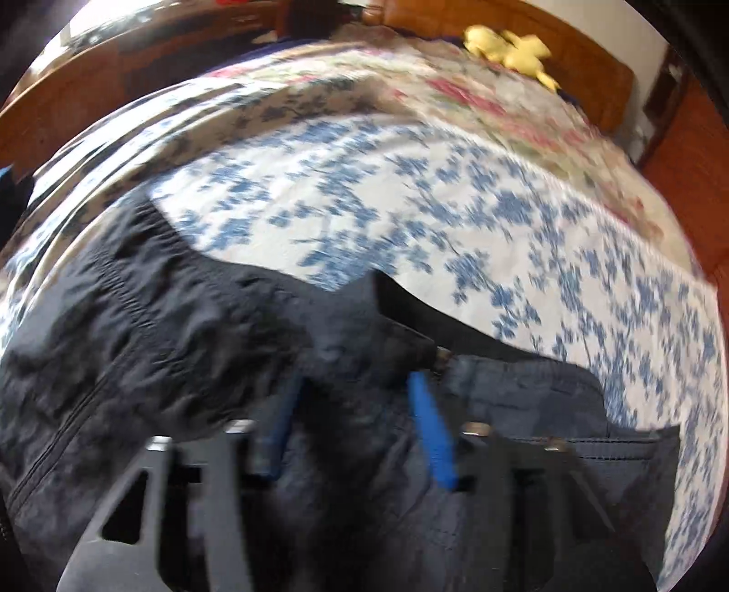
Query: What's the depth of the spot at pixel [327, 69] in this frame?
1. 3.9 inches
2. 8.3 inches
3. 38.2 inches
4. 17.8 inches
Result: 4.
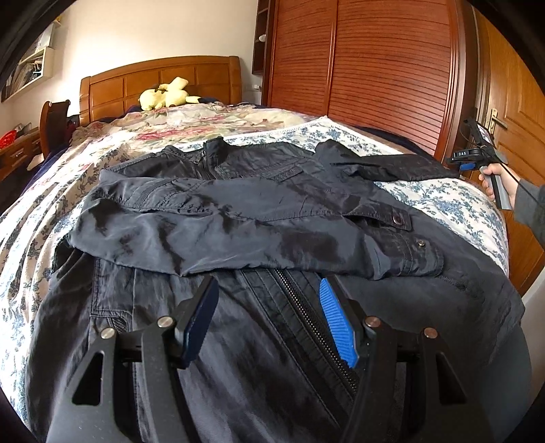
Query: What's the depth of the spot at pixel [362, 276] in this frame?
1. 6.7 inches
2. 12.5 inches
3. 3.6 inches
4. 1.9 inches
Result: 1.
